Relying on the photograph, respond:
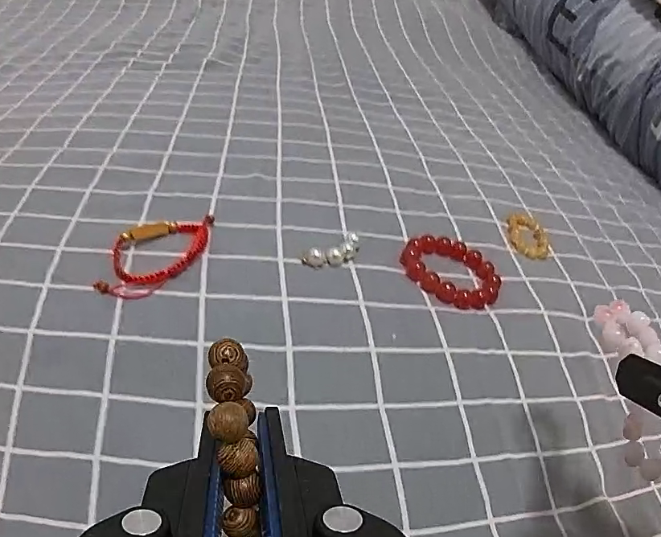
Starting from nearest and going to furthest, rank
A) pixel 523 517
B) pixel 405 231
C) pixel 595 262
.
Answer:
pixel 523 517 < pixel 405 231 < pixel 595 262

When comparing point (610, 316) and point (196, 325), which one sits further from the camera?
point (196, 325)

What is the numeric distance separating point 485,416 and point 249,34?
68.9cm

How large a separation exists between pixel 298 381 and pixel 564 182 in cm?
45.6

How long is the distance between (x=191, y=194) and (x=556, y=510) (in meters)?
0.340

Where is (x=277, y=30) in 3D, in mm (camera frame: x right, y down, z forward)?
(-76, -406, 771)

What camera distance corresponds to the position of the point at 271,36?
745 millimetres

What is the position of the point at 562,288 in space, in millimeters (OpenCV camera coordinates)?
(198, 13, 386)

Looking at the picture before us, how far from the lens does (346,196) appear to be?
0.416m

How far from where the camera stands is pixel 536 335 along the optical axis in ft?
1.108

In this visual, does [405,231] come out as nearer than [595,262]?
Yes

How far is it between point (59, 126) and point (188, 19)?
0.440 metres

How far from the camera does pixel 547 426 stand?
281mm

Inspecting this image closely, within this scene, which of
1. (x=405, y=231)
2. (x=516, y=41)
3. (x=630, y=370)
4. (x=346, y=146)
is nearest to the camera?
(x=630, y=370)

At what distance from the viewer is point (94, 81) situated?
528mm

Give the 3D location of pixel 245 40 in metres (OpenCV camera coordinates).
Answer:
(-0.119, -0.360, 0.711)

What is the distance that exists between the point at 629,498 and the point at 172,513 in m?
0.302

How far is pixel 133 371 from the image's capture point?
246 mm

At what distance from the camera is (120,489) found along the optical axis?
19.8 centimetres

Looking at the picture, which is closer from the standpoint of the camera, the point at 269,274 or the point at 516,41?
the point at 269,274

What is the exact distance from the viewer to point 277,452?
93 millimetres

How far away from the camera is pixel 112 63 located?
0.582 metres

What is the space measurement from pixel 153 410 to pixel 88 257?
0.412 ft
